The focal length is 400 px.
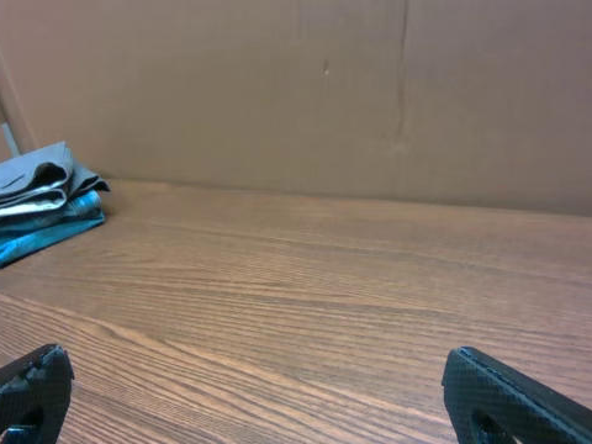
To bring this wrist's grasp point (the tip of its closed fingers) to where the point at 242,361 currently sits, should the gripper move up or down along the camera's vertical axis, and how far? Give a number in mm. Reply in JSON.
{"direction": "down", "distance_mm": 87}

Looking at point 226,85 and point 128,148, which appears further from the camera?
point 128,148

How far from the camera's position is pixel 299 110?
0.608 m

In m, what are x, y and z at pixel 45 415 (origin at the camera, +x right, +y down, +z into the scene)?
(-0.053, 0.041, 0.079)

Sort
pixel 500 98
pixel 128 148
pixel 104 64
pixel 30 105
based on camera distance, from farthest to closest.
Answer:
1. pixel 30 105
2. pixel 128 148
3. pixel 104 64
4. pixel 500 98

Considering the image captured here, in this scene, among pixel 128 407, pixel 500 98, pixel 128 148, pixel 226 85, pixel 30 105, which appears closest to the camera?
pixel 128 407

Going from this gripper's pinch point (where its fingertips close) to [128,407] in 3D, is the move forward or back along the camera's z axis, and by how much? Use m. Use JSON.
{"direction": "forward", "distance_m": 0.210}

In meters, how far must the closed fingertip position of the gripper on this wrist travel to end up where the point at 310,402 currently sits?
0.236

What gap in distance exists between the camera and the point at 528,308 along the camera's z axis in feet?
1.289

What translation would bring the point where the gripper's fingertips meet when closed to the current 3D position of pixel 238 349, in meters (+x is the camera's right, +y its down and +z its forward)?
(-0.043, 0.081, 0.264)

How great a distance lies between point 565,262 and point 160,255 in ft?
1.555

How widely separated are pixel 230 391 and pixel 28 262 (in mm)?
386

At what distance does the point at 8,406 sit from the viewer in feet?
0.221

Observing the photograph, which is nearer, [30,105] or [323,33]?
[323,33]

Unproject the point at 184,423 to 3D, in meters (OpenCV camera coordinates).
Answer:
(-0.083, 0.151, 0.291)

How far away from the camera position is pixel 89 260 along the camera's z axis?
1.693ft

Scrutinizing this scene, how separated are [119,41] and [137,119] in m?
0.137

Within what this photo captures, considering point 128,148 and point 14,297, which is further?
point 128,148

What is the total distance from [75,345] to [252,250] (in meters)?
0.231

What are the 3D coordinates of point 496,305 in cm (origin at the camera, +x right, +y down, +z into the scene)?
(19.0, 7.9, 40.0)

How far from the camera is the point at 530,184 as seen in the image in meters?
0.564

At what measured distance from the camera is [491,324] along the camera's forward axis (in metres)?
0.376

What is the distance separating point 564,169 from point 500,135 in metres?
0.090

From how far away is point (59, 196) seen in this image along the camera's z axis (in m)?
0.543

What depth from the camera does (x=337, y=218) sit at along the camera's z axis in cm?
58.7

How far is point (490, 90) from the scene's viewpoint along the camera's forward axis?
0.520 m

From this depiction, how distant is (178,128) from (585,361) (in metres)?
0.637
